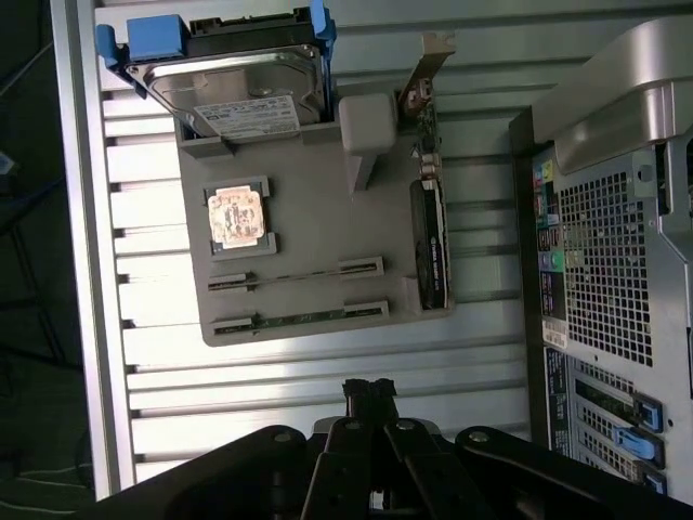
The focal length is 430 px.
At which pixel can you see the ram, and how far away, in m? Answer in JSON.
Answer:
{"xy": [297, 278], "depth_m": 0.357}

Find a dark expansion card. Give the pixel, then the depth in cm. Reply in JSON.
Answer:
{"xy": [431, 245], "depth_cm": 29.0}

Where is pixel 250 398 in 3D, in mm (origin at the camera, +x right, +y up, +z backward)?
(-83, -116, -373)

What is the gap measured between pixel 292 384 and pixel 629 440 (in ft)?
0.809

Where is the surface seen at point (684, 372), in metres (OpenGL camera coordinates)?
(0.169, -0.053, -0.210)

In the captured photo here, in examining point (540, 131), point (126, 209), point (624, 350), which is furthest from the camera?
point (126, 209)

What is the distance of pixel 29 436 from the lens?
1.231 metres

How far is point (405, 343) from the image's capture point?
1.219ft

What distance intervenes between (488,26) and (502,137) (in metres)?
0.098

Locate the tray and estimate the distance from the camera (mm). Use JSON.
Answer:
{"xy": [313, 206], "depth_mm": 360}

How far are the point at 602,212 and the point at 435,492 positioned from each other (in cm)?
24.9

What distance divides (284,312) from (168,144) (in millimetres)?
176

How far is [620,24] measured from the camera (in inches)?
14.56

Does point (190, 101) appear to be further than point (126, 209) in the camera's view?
No

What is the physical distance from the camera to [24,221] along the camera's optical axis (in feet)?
3.856

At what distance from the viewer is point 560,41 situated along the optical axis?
371 mm

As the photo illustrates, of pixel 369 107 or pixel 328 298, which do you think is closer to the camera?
pixel 369 107

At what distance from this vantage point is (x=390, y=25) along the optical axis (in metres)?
0.369

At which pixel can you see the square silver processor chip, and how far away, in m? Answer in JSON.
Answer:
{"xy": [235, 212], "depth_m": 0.348}

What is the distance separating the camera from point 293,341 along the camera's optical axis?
371 millimetres

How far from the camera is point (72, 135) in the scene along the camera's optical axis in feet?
1.200
